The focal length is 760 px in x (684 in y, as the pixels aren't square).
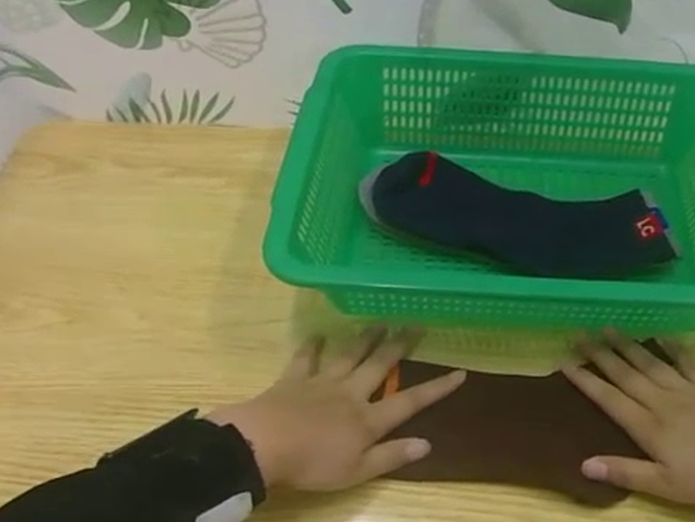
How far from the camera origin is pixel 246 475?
411 millimetres

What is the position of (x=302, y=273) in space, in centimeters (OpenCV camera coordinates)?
(-2.8, 0.8, 51.4)

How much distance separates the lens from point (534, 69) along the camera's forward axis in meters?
0.622

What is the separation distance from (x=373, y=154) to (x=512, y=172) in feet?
0.412

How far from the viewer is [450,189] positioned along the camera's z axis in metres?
0.622

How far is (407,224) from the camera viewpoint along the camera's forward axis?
61.6 centimetres

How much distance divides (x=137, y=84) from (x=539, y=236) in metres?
0.385

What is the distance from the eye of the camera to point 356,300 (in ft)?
1.864

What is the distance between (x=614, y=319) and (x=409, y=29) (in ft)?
1.017

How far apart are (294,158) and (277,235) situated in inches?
3.01

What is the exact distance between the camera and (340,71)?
2.024 feet

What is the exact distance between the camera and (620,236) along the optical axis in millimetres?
585

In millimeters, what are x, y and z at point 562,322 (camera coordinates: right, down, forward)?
(159, 52, 558)

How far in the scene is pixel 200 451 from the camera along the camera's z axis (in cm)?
41.1

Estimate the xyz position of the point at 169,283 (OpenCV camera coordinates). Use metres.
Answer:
(-0.132, 0.017, 0.626)

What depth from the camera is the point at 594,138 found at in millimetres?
655
